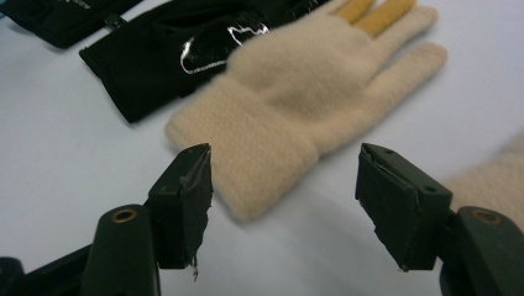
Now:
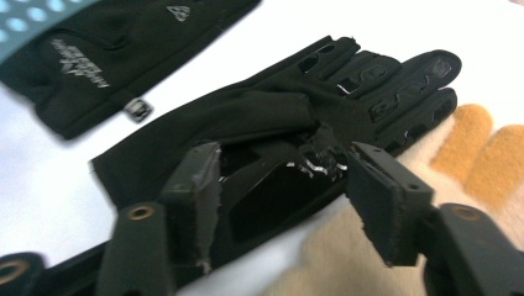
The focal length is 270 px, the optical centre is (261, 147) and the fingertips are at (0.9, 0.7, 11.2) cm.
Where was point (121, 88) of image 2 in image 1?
[103, 8]
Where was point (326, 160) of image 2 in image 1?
[252, 22]
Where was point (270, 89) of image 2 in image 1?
out of view
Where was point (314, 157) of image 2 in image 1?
[243, 22]
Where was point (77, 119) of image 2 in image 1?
[69, 29]
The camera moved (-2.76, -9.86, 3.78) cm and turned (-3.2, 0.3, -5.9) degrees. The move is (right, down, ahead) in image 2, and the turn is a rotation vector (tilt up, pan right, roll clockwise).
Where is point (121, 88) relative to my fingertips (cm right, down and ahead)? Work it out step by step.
Same point in image 1: (103, 8)
Lens distortion: small
With the camera's turn undone = (103, 8) rotated by (3.2, -0.3, 5.9) degrees = (112, -28)
Parallax in y = -28 - 88 = -116 px
Pixels from centre = -28 - 147 = -175 px
Depth = (focal length * move down - pixels from centre * move ahead) / parallax = (270 * (-9.86) - (-175) * 3.78) / (-116) = (-2662.2 - (-661.5)) / (-116) = -2000.7 / (-116) = 17.2 cm
Right of the camera = (x - centre x) * depth / focal length = (121 - 261) * 17.2 / 270 = -8.9 cm
Down from the camera = (y - centre y) * depth / focal length = (88 - 147) * 17.2 / 270 = -3.8 cm
Offset = (right, down, depth) - fingertips = (-8.9, -3.8, 17.2) - (0.9, 0.7, 11.2) = (-9.8, -4.5, 6.0) cm
Between the fingers? no
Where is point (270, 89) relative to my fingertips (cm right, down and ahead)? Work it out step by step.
Same point in image 1: out of view, so can't triangulate
Depth ≈ 15.7 cm
Right of the camera = (x - centre x) * depth / focal length = (270 - 261) * 15.7 / 270 = 0.5 cm
Down from the camera = (y - centre y) * depth / focal length = (89 - 147) * 15.7 / 270 = -3.4 cm
Offset = (right, down, depth) - fingertips = (0.5, -3.4, 15.7) - (0.9, 0.7, 11.2) = (-0.4, -4.1, 4.5) cm
Between the fingers? no
